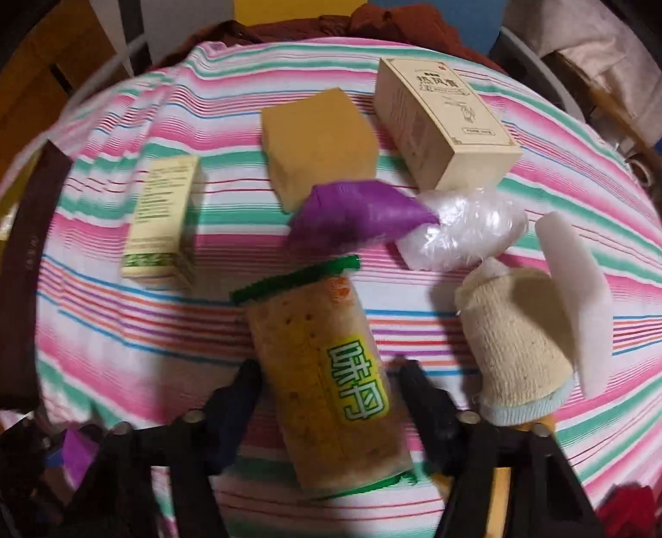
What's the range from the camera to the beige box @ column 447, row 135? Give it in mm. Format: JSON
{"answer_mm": 96}
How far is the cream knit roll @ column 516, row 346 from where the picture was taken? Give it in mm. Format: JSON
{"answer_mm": 76}
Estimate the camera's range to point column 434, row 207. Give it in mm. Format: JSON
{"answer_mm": 104}
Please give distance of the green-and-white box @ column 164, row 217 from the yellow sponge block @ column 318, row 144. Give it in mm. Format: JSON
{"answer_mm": 78}
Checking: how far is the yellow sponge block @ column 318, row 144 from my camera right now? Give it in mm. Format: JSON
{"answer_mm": 111}
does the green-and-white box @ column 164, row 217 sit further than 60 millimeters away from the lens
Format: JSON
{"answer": true}
